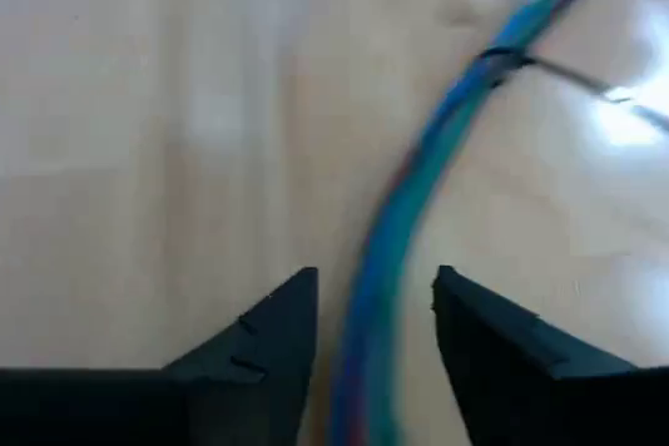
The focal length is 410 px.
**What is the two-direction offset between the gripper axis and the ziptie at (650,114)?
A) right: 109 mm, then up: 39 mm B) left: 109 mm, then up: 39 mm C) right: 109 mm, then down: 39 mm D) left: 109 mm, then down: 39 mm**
A)

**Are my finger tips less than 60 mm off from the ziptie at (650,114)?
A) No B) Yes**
A)

